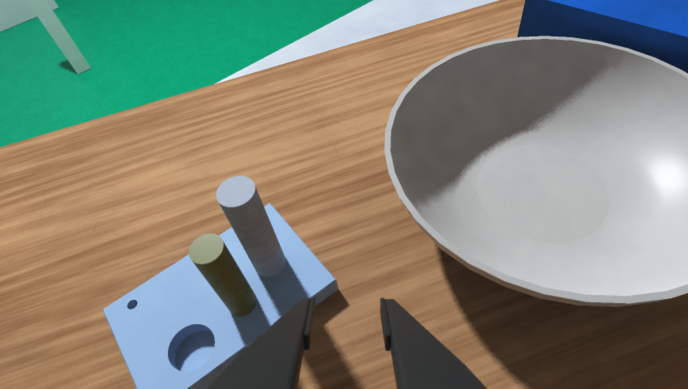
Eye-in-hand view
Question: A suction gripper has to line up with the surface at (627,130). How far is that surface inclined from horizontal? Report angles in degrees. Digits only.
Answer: 38

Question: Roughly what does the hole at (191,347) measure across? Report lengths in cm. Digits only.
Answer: 2

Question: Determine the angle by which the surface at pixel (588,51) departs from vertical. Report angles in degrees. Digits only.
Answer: 17

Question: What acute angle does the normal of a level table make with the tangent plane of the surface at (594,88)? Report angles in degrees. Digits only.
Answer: 42

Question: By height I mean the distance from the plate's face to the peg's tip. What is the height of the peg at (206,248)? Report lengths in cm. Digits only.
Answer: 5

